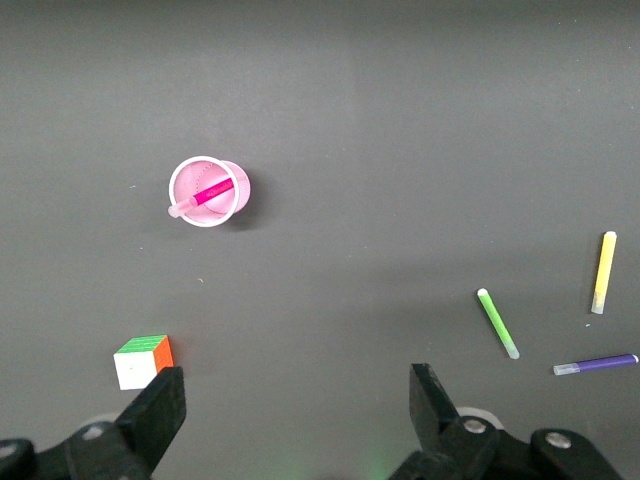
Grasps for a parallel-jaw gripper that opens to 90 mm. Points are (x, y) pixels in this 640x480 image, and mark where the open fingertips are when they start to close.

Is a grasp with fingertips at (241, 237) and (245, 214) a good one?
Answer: No

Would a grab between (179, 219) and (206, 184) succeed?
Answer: Yes

